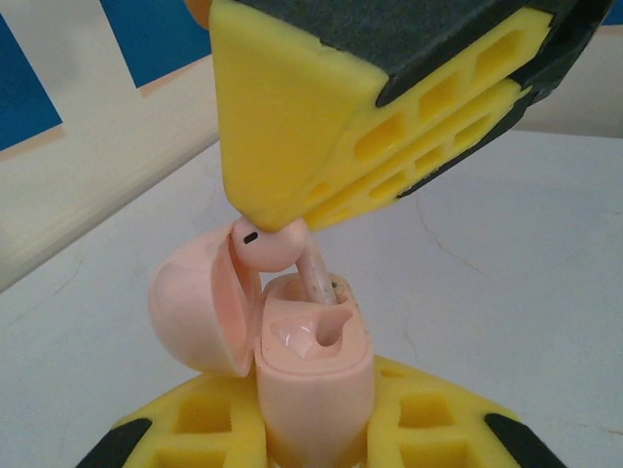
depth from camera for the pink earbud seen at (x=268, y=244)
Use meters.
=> The camera is 0.074 m from the pink earbud seen at (x=268, y=244).
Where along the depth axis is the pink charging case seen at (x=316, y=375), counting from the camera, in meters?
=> 0.056 m or so.
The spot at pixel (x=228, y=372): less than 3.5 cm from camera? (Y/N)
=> N
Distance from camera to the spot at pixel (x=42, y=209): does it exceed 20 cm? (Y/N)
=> Y
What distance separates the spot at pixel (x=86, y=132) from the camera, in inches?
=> Depth: 20.7 in.
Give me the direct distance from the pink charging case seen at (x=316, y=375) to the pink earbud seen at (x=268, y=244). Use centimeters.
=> About 2.8 cm apart.
